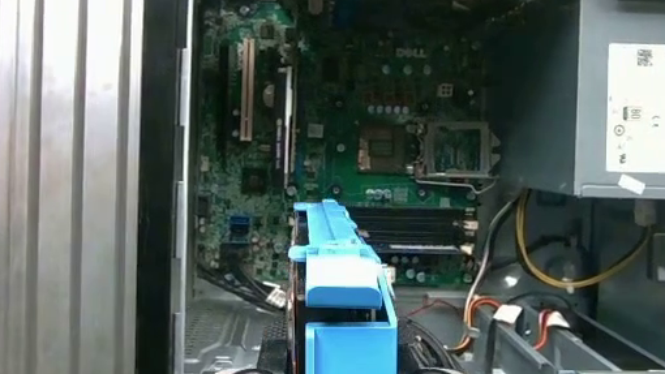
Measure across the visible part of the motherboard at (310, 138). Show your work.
Physical span ≈ 24.6 cm
Opposite edges: (199, 137), (491, 141)
Span in pixels = √((491 - 199)² + (141 - 137)²) = 292 px
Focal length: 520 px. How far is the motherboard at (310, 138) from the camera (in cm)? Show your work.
Distance from the camera = focal length × physical span / span in pixels = 520 × 24.6 / 292 = 43.8 cm
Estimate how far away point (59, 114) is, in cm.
46.4
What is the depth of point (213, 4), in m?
0.446
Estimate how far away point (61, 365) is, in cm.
46.5
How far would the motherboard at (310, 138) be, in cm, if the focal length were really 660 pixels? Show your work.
Distance from the camera = focal length × physical span / span in pixels = 660 × 24.6 / 292 = 55.6 cm
